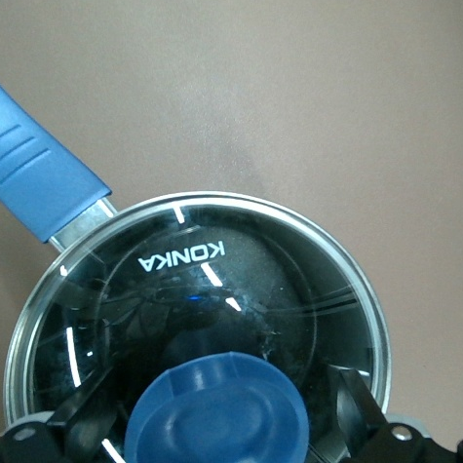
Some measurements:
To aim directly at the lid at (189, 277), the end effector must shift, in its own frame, up.
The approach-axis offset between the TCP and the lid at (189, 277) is 1 centimeter.
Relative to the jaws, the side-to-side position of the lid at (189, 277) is 2 centimeters left.
